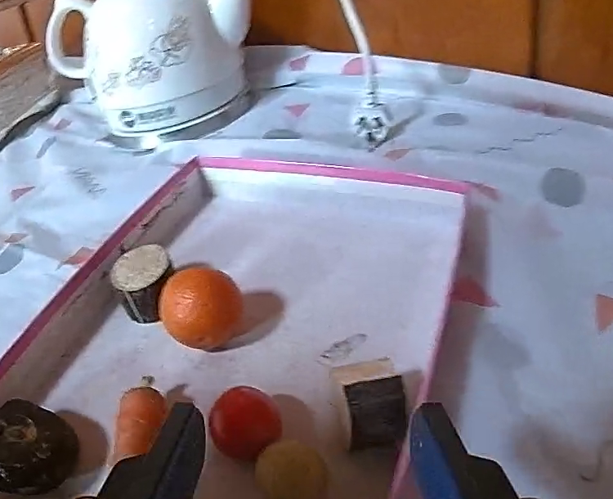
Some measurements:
farther one between the surface at x=218, y=492 and the surface at x=460, y=159 = surface at x=460, y=159
line length the surface at x=387, y=25 to the surface at x=460, y=159 (centimeters) = 20.2
point-to-point distance the surface at x=589, y=294–the surface at x=183, y=422 (centimeters) = 23.4
the surface at x=253, y=144 vs the surface at x=589, y=294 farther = surface at x=253, y=144
the surface at x=190, y=116 camera distance (centimeters) = 43.5
3D dist the surface at x=190, y=116 to the surface at x=253, y=144 (centimeters) = 10.1
viewer distance to the surface at x=387, y=25 (centimeters) = 46.0
lens-to-surface at x=183, y=422 distance (centimeters) = 10.1
